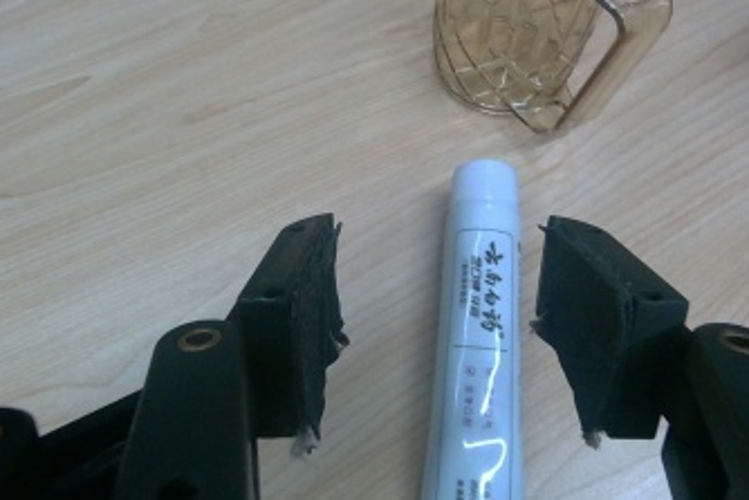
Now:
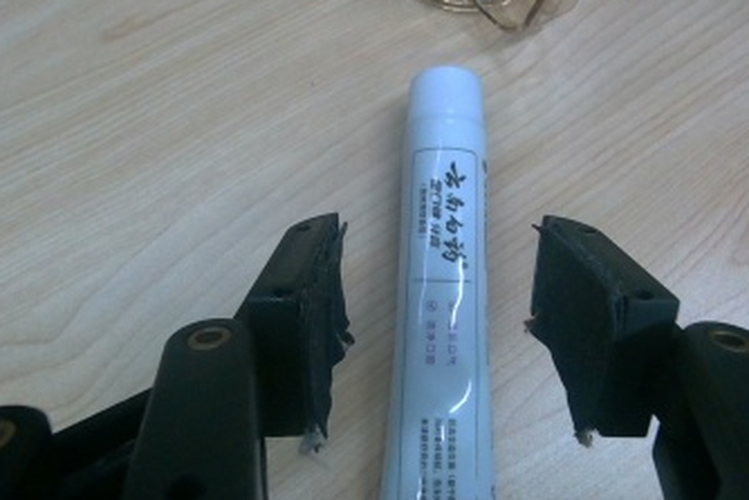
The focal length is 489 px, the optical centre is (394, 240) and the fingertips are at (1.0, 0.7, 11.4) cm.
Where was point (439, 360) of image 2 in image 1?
[476, 423]
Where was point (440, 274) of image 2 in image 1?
[479, 342]
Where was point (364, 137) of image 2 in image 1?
[408, 217]
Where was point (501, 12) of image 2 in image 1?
[532, 117]
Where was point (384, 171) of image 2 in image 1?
[425, 248]
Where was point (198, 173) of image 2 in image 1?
[257, 240]
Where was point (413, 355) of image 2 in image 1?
[451, 417]
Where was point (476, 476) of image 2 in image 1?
out of view
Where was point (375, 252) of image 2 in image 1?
[414, 321]
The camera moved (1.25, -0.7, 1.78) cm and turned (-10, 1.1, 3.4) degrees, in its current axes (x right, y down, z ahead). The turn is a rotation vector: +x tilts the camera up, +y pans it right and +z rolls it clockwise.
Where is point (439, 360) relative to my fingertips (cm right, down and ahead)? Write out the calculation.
Match in image 1: (476, 423)
Lens distortion: small
With the camera's turn undone = (476, 423) rotated by (10, -1.1, -3.4) degrees = (470, 326)
Disparity in y = 326 - 360 = -34 px
Pixels from centre = 326 - 240 = 86 px
Depth = (focal length × move down - pixels from centre × move ahead) / disparity = (489 × (-0.7) - 86 × 1.78) / (-34) = (-342.3 - 153.08) / (-34) = -495.38 / (-34) = 14.6 cm
Right of the camera = (x - centre x) × depth / focal length = (439 - 394) × 14.6 / 489 = 1.3 cm
Down from the camera = (y - centre y) × depth / focal length = (360 - 240) × 14.6 / 489 = 3.6 cm
From the fingertips = (right, down, depth) - fingertips = (1.3, 3.6, 14.6) - (1.0, 0.7, 11.4) = (0.3, 2.9, 3.2) cm
Between the fingers? no
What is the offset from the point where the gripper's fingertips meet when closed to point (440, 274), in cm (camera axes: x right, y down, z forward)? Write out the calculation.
Match in image 1: (479, 342)
Lens distortion: small
With the camera's turn undone = (479, 342) rotated by (10, -1.1, -3.4) degrees = (471, 250)
Disparity in x = 471 - 440 = 31 px
Pixels from centre = 471 - 394 = 77 px
Depth = (focal length × move right - pixels from centre × move ahead) / disparity = (489 × 1.25 - 77 × 1.78) / 31 = (611.25 - 137.06) / 31 = 474.19 / 31 = 15.3 cm
Right of the camera = (x - centre x) × depth / focal length = (440 - 394) × 15.3 / 489 = 1.4 cm
Down from the camera = (y - centre y) × depth / focal length = (274 - 240) × 15.3 / 489 = 1.1 cm
From the fingertips = (right, down, depth) - fingertips = (1.4, 1.1, 15.3) - (1.0, 0.7, 11.4) = (0.4, 0.4, 3.9) cm
Between the fingers? no
